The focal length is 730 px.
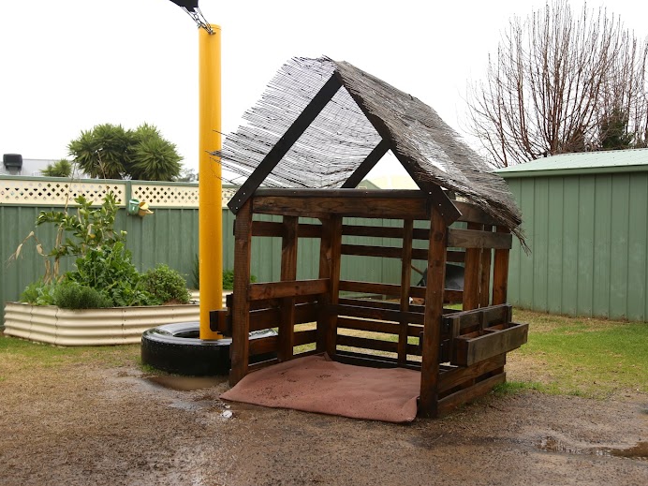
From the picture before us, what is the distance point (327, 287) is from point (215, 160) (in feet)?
5.39

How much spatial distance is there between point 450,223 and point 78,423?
306 cm

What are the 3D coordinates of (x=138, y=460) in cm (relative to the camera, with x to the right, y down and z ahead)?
(-111, 130, 439)

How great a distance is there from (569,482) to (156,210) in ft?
27.3

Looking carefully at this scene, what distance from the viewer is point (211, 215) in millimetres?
7082

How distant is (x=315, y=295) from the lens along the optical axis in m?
7.26

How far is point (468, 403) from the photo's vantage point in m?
5.95

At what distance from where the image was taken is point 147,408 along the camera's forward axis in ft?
18.5

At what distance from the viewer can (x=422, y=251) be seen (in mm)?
7186

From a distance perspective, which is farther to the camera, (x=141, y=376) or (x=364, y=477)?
(x=141, y=376)

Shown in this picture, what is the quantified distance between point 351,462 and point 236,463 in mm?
694

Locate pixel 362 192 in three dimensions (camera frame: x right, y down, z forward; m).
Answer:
(0.31, -0.40, 5.79)

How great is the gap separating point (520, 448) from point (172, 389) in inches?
118

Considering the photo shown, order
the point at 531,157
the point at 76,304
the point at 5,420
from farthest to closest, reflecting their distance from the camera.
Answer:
the point at 531,157 → the point at 76,304 → the point at 5,420

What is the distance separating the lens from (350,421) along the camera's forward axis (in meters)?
5.35

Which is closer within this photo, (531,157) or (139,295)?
(139,295)

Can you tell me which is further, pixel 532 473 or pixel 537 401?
pixel 537 401

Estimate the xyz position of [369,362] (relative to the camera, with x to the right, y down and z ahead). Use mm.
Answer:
(443, 1169, 7142)

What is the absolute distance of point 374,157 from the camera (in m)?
7.14

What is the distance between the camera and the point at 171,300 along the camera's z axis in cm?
947

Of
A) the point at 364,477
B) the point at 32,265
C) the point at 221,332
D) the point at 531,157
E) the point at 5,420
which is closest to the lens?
the point at 364,477

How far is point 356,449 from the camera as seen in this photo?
469 cm

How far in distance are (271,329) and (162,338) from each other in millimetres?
1045
